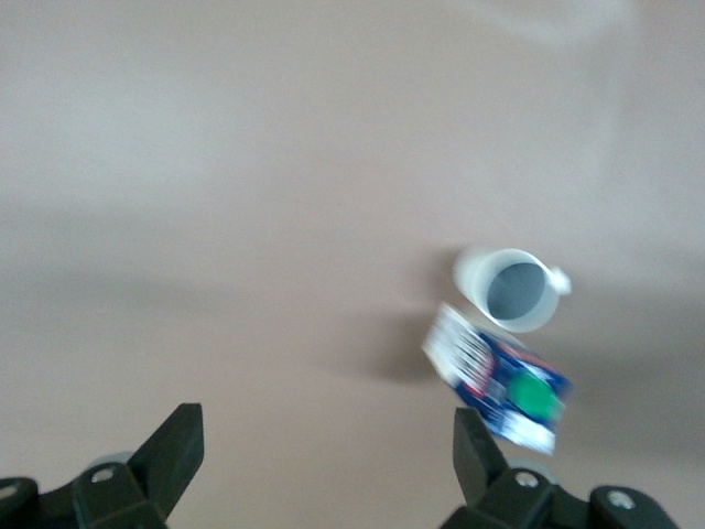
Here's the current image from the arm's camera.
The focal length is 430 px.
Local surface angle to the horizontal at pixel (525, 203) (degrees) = 0
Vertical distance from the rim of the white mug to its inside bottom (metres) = 0.10
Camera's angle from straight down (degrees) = 8
